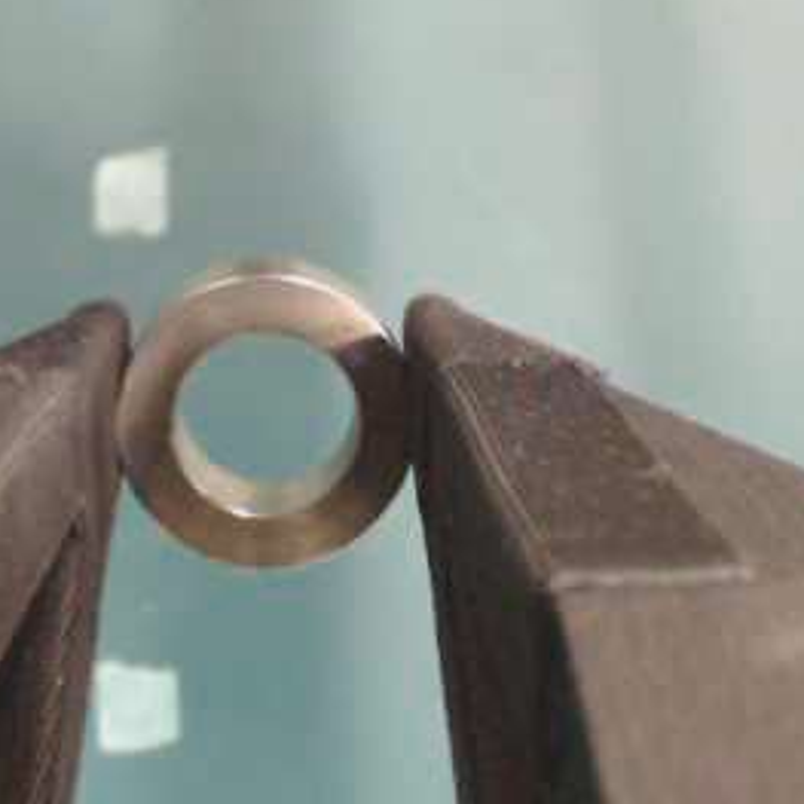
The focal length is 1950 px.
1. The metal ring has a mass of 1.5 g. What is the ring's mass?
1.5 g
2. Looking at this photo, what's the depth of the small thick grey metal washer at (x=267, y=411) (meters)?
0.290
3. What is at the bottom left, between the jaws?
It is a pale, roughly square patch.
4. What width must the gripper clear to close on the pale blue tape square at (x=132, y=191) (meters)?
0.012
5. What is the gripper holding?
A shiny metal ring
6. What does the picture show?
Two dark gripper jaws are on either side of a shiny metal ring, with a blurry blue-green background and two pale squares.
